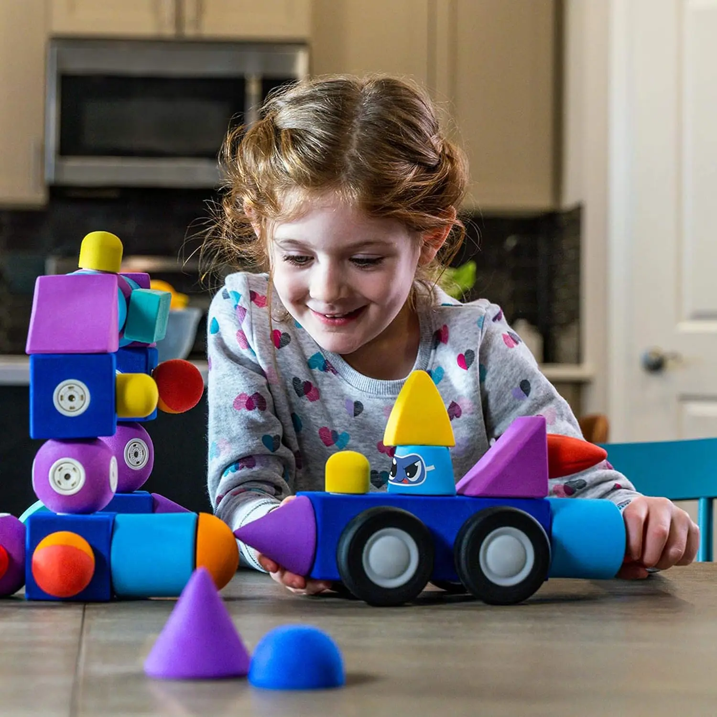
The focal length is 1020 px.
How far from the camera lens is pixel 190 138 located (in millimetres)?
3383

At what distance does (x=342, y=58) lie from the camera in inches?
139

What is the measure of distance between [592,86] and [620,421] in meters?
1.10

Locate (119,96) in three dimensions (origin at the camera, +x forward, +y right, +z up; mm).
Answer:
(3363, -785, 861)

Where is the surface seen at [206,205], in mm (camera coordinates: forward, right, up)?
(3742, -555, 561)

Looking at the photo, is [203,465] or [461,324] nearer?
[461,324]

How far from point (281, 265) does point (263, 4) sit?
8.58ft

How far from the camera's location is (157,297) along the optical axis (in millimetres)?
793

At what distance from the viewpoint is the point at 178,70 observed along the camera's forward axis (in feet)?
11.0

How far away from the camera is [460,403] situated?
1166 millimetres

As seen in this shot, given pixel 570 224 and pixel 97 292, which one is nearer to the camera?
pixel 97 292

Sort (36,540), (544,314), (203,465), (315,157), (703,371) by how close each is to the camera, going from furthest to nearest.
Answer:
(544,314), (703,371), (203,465), (315,157), (36,540)

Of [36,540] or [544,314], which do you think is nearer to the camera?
[36,540]

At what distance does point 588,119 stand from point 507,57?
43cm

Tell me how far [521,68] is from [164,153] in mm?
1276

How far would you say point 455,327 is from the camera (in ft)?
4.00

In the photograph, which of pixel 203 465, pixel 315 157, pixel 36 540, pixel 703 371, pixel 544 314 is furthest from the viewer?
pixel 544 314

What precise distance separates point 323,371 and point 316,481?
0.13m

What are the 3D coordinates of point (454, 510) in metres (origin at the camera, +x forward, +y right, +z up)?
(0.75, 0.07, -0.11)

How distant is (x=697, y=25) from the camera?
3.17 metres

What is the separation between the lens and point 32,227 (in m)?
3.78

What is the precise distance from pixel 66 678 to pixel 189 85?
122 inches

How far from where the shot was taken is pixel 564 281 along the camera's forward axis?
12.0 ft
